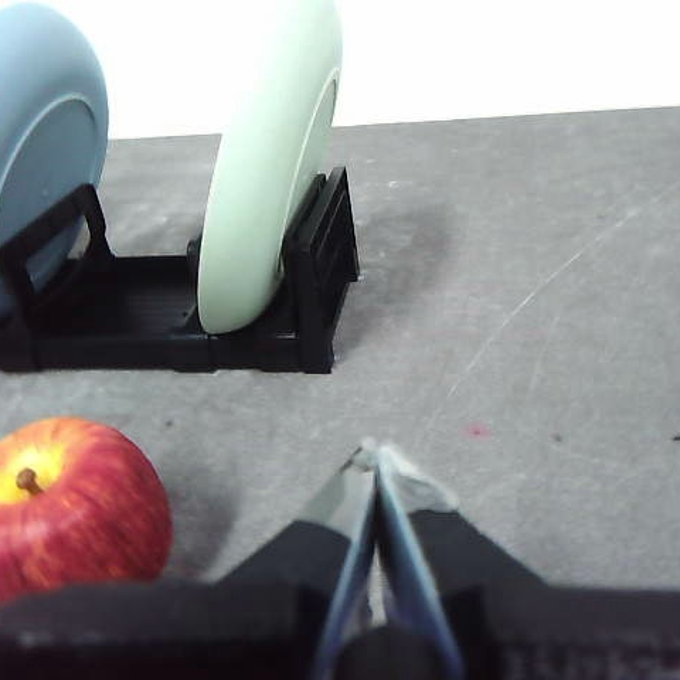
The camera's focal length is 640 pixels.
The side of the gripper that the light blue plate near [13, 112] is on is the left.
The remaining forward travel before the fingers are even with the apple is sixty millimetres.
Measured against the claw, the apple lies left.
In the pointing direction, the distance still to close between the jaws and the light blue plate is two hundred nineteen millimetres.
